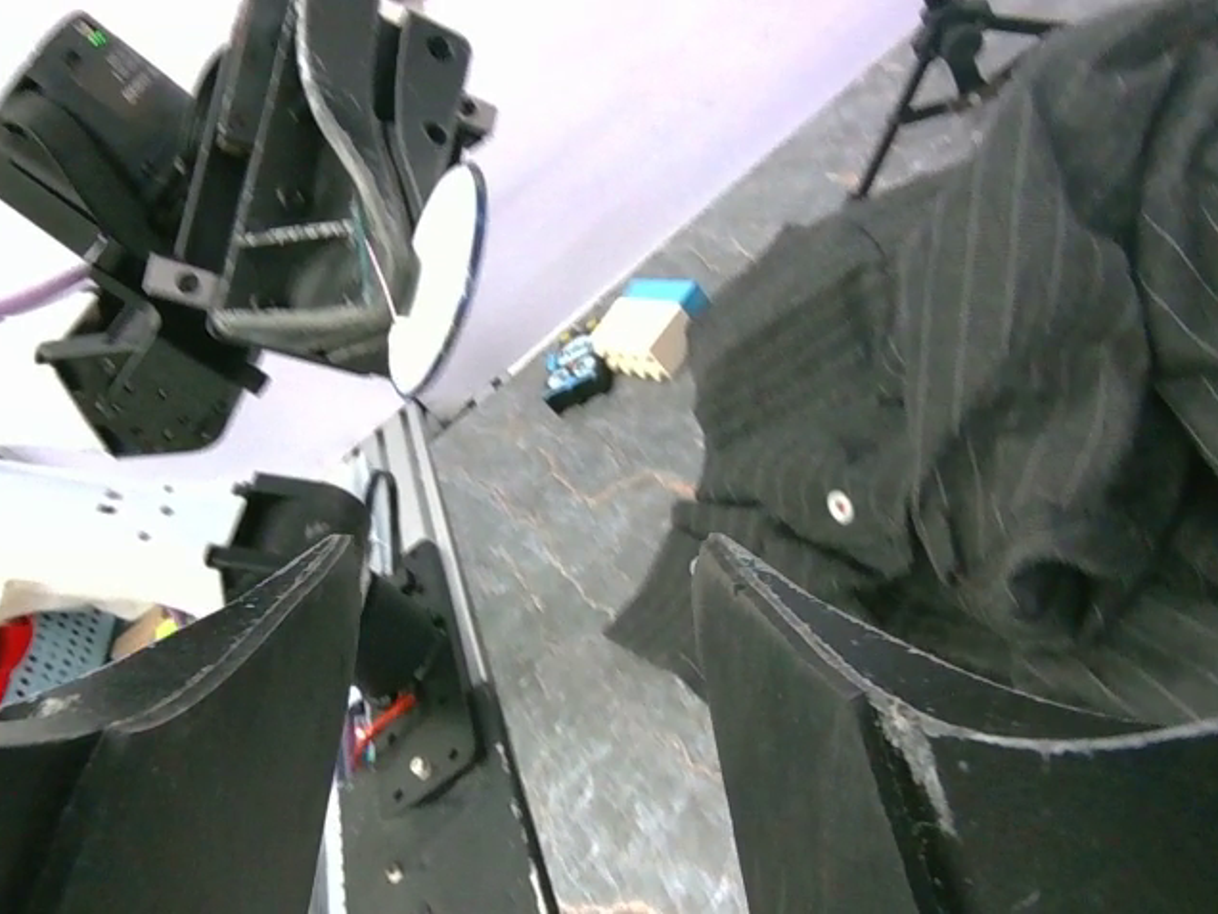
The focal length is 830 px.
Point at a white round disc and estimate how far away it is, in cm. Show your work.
Location: (451, 232)
Endpoints: (411, 395), (469, 162)
Size in the image = √((469 − 411)² + (395 − 162)²) = 240 px
Real size ≈ 4.2 cm
Distance from the camera = focal length × real size ÷ size in the image = 830 × 4.2 ÷ 240 = 14.5 cm
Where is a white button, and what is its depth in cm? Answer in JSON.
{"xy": [839, 502], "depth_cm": 31.6}
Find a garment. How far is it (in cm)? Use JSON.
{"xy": [1019, 363], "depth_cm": 24.2}
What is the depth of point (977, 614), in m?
0.29
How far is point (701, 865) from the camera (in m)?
0.33
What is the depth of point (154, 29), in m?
0.58
